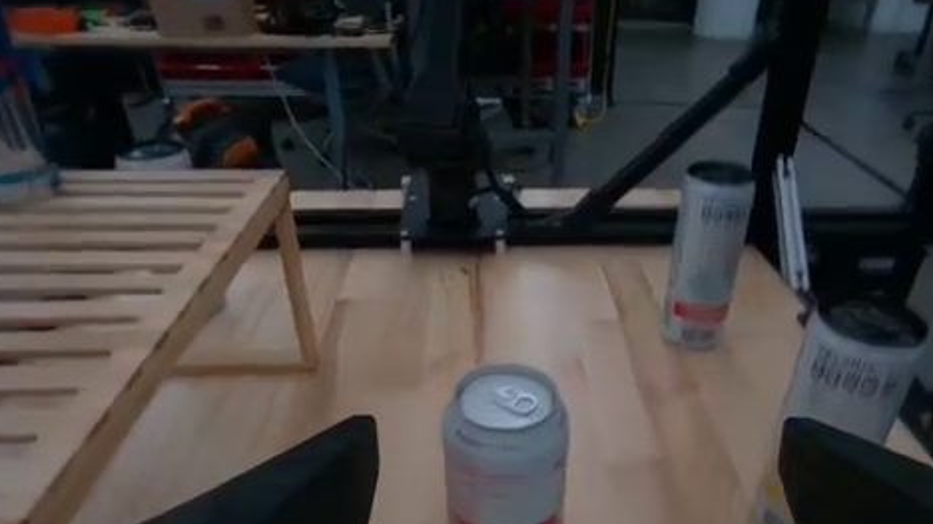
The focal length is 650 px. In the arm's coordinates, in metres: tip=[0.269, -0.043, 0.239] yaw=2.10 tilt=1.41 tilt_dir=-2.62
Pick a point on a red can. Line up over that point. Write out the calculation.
Red can: pixel (503, 473)
Where the gripper would land: below the image
Offset right in the image ~ -0.019 m
Offset up in the image ~ 0.154 m
Image right, in the arm's axes = (cos(yaw), sin(yaw)) = (cos(2.10), sin(2.10)) = (-0.505, 0.863)
Image up, in the arm's axes = (-sin(yaw), cos(yaw)) = (-0.863, -0.505)
Move = offset right * image right + offset up * image up = -0.019 * (-0.505, 0.863) + 0.154 * (-0.863, -0.505) = (-0.123, -0.094) m
Goal = tip + move = (0.269, -0.043) + (-0.123, -0.094) = (0.146, -0.137) m
Length of the move = sqrt((-0.123)**2 + (-0.094)**2) = 0.155 m
Already lined up (within 0.02 m)? 0.155 >= 0.02, so no
